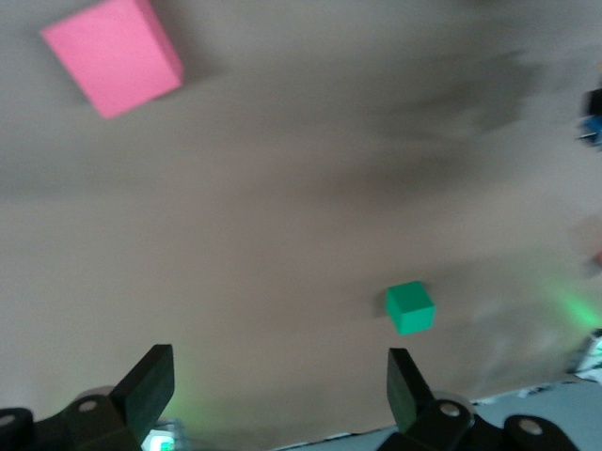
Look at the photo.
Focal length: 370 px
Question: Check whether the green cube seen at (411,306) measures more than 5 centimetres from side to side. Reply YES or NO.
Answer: YES

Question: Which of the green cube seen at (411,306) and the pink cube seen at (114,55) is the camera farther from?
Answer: The green cube

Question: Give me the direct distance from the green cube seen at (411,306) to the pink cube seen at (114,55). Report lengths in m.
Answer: Approximately 0.439 metres

